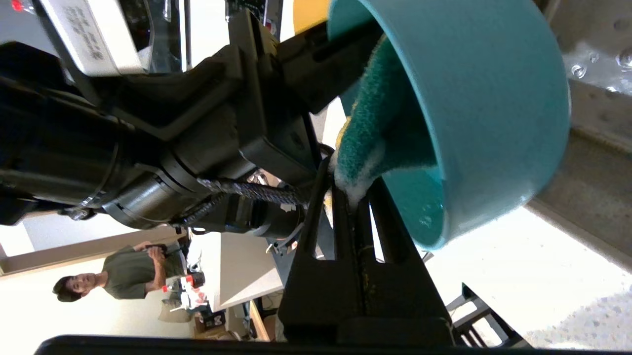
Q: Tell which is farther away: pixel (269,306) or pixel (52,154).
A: pixel (269,306)
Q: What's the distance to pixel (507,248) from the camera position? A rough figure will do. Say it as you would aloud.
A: ten inches
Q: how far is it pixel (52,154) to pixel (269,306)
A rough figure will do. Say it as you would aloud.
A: seventy-seven inches
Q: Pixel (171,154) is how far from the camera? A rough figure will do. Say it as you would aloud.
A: seven inches
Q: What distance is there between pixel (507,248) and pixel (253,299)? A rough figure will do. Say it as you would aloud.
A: sixty-seven inches
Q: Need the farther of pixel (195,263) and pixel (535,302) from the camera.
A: pixel (195,263)
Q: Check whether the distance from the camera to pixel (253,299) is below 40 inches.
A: no
